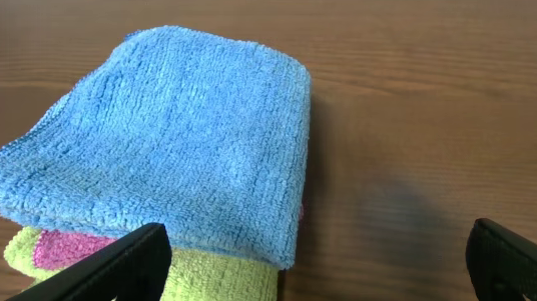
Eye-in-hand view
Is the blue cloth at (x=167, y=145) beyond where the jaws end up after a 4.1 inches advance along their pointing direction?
No.
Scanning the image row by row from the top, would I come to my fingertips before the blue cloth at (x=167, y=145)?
No.
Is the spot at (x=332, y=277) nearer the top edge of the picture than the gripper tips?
No.
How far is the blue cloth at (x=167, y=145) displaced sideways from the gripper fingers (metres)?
0.073 metres left.
